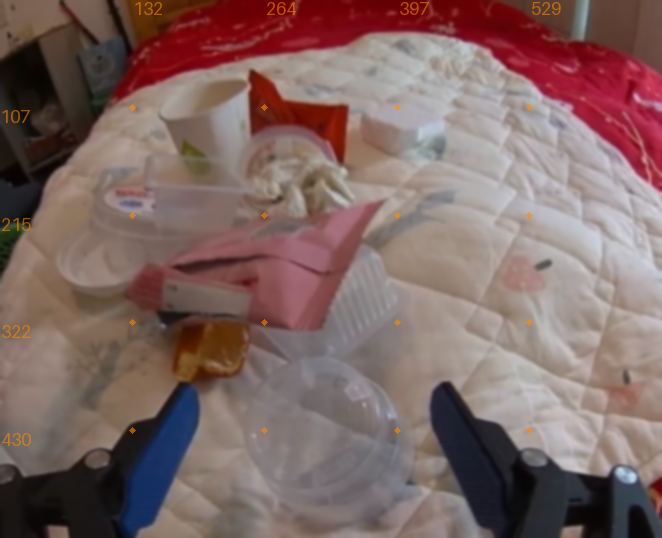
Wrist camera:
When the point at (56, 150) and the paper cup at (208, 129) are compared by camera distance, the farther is the point at (56, 150).
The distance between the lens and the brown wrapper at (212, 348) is 6.3 inches.
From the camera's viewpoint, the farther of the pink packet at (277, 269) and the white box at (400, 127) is the white box.
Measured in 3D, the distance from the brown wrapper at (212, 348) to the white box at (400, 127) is 9.1 inches.
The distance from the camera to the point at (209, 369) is 6.0 inches.
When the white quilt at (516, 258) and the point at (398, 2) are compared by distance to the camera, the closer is the white quilt at (516, 258).
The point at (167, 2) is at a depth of 49.1 inches.
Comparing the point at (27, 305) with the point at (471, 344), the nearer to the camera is the point at (471, 344).
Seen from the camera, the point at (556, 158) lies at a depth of 12.8 inches.
